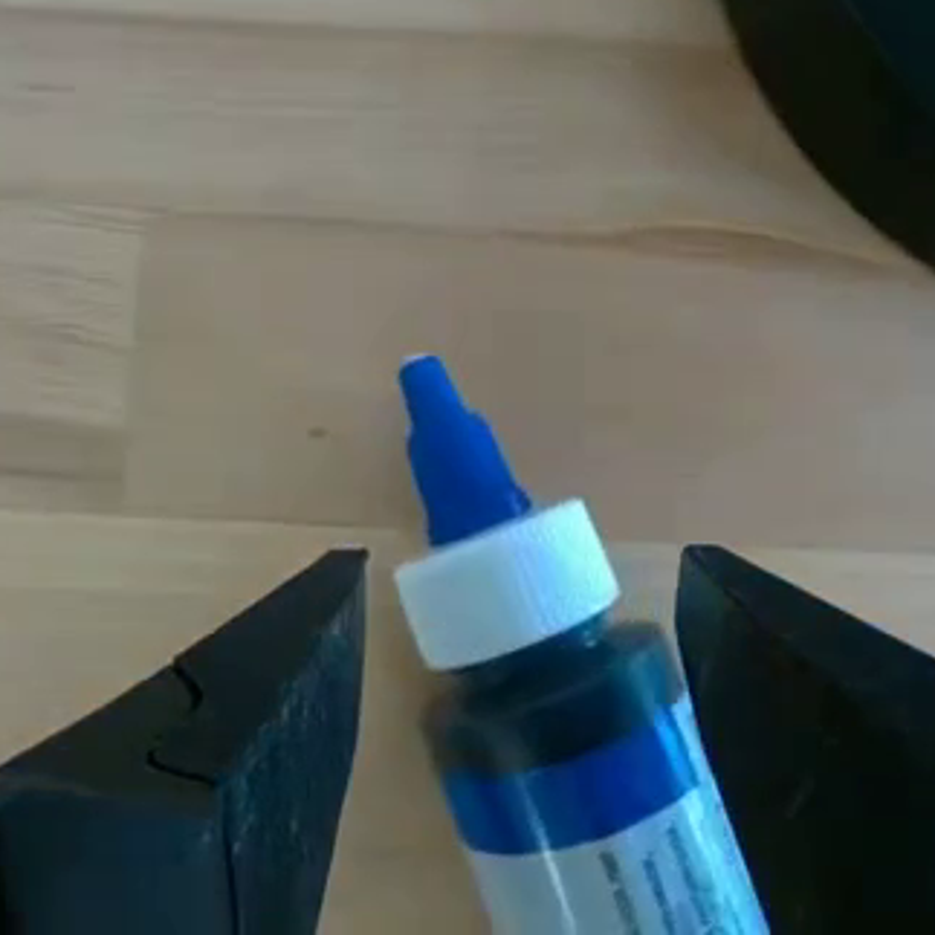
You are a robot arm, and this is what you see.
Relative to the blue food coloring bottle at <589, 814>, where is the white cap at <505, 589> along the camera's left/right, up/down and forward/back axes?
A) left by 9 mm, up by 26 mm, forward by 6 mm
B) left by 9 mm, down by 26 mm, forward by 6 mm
A
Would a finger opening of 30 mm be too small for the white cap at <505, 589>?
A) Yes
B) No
B
